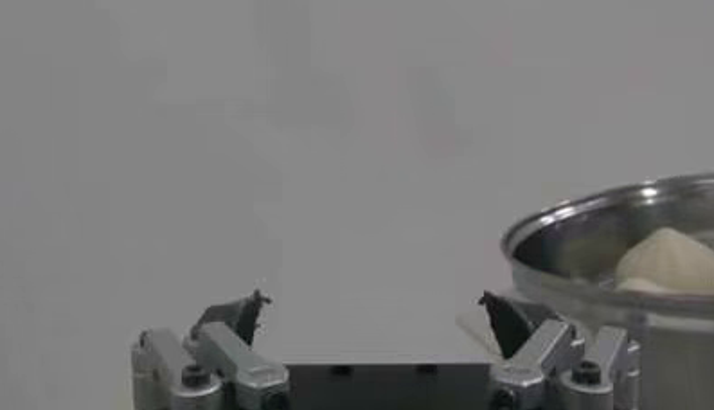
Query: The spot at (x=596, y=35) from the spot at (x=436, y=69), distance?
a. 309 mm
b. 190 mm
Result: b.
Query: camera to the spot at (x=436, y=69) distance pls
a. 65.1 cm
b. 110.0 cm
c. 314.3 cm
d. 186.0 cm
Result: a.
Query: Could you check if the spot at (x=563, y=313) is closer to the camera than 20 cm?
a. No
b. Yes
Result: a.
